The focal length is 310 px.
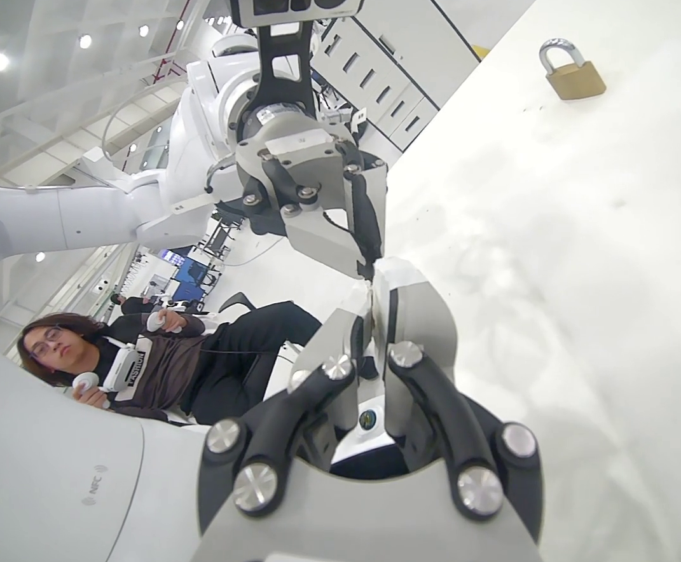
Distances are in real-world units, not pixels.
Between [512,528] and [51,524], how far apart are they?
1.370ft

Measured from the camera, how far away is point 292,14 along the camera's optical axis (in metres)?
0.14

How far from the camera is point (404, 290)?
107mm

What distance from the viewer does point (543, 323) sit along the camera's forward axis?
0.677 feet

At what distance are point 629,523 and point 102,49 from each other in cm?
670.3

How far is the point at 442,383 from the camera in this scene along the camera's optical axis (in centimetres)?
7.8

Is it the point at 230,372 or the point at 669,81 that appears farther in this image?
the point at 230,372

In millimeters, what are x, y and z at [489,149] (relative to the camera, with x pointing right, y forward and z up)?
(177, 346, 155)

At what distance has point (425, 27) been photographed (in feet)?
6.15

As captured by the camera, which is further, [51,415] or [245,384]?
[245,384]

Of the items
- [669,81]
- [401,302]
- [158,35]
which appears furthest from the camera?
[158,35]

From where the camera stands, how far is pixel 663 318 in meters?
0.15

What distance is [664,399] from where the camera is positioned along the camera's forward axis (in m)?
0.13

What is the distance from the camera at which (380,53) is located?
1910mm

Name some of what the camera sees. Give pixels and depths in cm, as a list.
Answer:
- lock [574, 75]: 24.9 cm

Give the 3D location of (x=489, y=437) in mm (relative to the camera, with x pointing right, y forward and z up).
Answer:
(36, 69, -38)

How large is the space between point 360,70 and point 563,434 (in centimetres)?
231.7

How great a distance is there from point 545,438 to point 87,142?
22.017 feet
